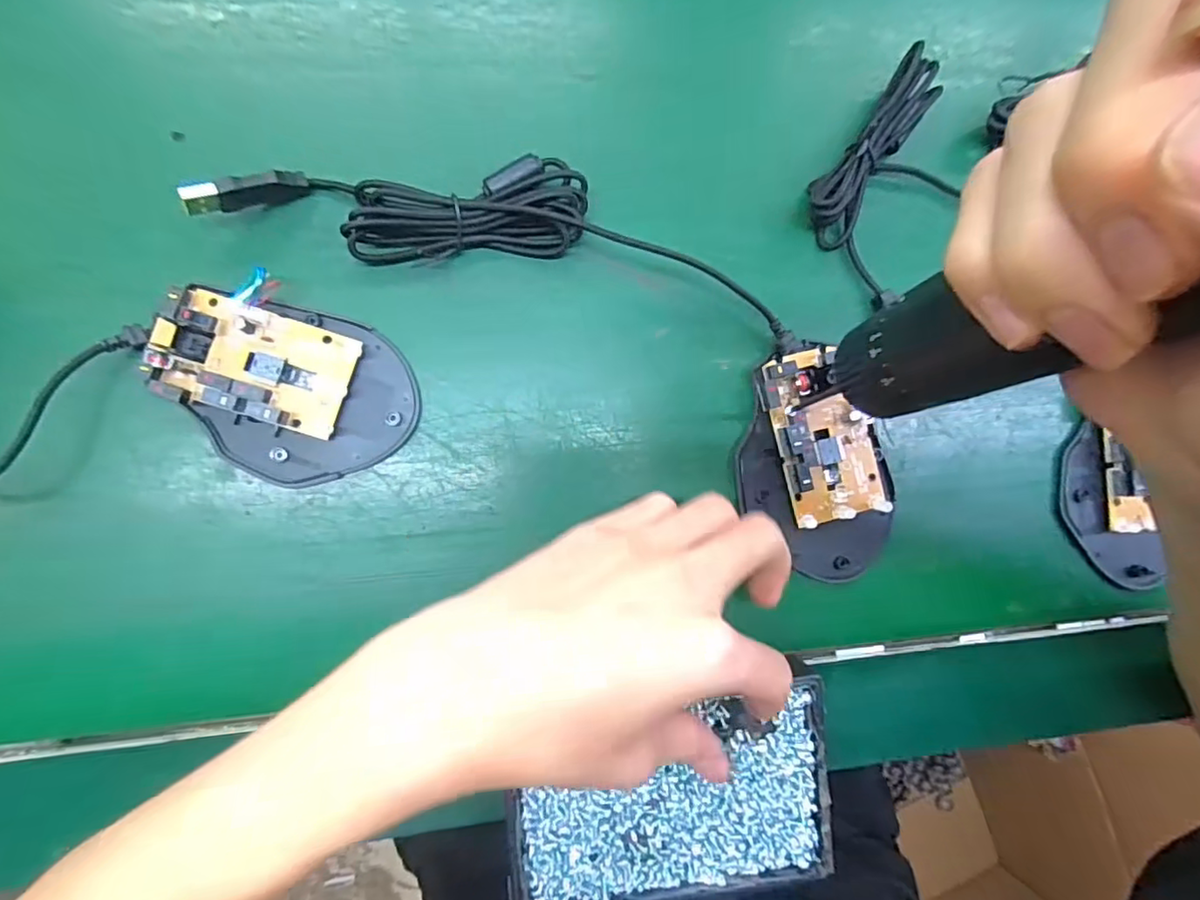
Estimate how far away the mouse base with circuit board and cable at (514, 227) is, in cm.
25.5
